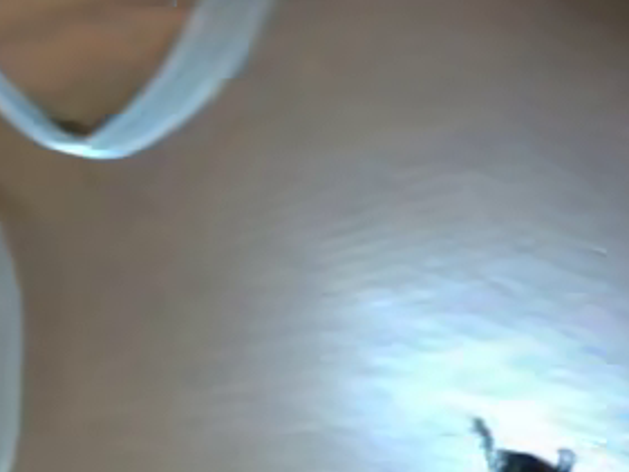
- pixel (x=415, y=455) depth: 0.20 meters
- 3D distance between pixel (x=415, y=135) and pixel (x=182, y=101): 0.06 meters
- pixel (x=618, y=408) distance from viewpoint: 0.18 meters
